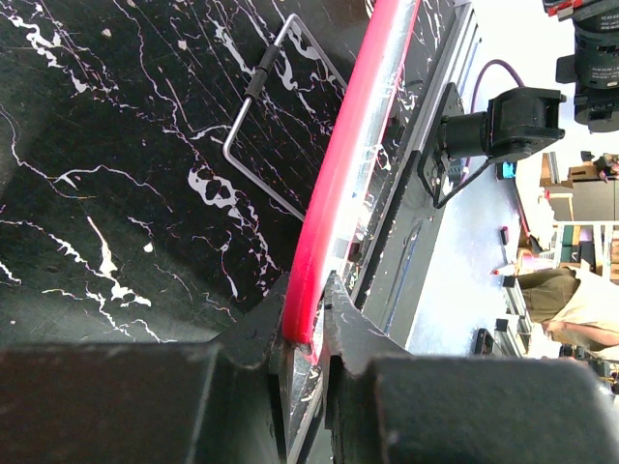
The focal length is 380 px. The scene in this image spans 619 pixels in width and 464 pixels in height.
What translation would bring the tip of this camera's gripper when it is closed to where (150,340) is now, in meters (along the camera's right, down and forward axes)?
(-0.098, 0.046, 0.085)

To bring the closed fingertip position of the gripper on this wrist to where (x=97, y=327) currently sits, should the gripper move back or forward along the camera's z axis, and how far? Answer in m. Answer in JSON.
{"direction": "forward", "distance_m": 0.061}

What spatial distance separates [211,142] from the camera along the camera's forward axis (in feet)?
0.878

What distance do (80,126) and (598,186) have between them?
178.62 inches

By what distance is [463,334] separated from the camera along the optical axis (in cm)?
66.6

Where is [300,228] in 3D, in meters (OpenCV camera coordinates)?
(-0.010, -0.006, 0.340)

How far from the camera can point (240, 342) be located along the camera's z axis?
3.32 inches

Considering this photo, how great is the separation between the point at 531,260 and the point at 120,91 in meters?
2.964

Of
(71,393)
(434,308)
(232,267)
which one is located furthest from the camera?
(434,308)

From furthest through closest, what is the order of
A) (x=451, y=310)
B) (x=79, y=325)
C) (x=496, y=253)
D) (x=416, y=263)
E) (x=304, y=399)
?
1. (x=496, y=253)
2. (x=451, y=310)
3. (x=416, y=263)
4. (x=304, y=399)
5. (x=79, y=325)

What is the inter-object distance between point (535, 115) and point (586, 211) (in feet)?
13.328

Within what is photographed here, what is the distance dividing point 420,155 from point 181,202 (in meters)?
0.366

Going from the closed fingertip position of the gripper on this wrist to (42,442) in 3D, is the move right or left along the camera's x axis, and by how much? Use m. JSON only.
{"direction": "left", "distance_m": 0.019}

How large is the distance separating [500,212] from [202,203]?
76.5 centimetres

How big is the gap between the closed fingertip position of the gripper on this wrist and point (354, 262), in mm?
271

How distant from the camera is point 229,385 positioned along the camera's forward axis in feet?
0.149

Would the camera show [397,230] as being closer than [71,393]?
No

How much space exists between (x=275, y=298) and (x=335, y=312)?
0.022 meters

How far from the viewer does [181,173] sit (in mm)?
250

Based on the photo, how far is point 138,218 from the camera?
0.228m

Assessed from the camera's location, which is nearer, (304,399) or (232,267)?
(232,267)

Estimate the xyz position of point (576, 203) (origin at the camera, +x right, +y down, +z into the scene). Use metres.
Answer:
(2.674, -0.323, 3.749)

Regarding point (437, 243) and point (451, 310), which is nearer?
point (437, 243)

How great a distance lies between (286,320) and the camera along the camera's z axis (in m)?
0.105

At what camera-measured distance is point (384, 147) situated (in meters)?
0.453

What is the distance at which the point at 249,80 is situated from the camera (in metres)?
0.292

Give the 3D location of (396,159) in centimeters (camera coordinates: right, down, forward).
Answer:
(10.8, -9.6, 47.9)
